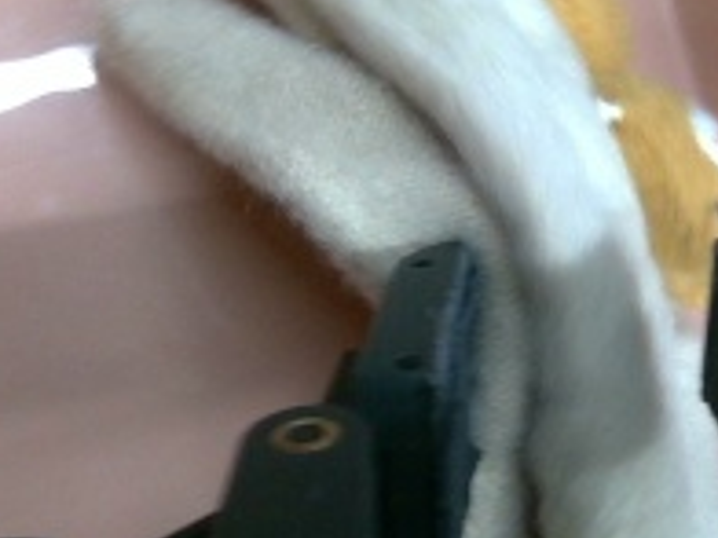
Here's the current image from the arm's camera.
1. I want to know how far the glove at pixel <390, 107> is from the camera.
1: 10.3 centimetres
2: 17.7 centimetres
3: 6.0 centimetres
1
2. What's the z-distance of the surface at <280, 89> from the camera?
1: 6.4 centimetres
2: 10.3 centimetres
2
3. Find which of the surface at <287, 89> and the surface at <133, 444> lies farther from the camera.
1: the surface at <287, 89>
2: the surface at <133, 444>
2
